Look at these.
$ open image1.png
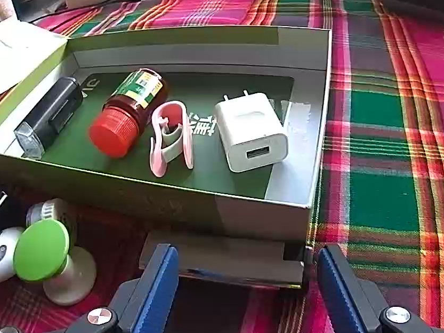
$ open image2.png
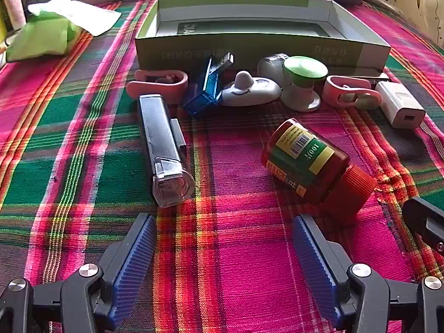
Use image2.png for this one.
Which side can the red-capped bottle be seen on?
right
